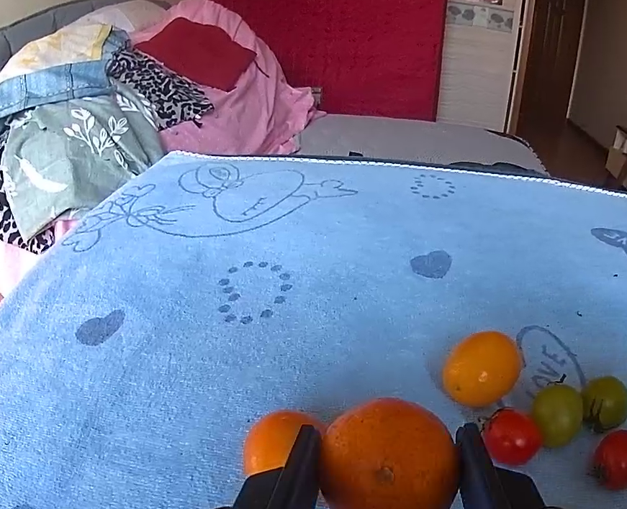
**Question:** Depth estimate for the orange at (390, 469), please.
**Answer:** About 96 millimetres

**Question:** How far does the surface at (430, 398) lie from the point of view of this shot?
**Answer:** About 212 millimetres

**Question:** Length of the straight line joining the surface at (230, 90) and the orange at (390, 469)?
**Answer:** About 1619 millimetres

